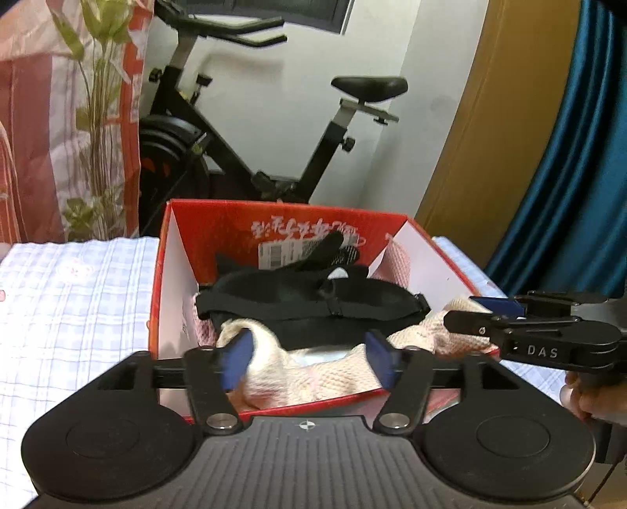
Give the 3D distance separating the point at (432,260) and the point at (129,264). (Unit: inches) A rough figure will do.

16in.

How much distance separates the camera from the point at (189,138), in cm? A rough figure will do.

83cm.

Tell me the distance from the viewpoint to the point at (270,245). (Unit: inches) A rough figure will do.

13in.

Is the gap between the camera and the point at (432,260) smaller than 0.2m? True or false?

False.

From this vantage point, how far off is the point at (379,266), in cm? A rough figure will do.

38cm.

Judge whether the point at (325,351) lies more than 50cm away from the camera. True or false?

False.

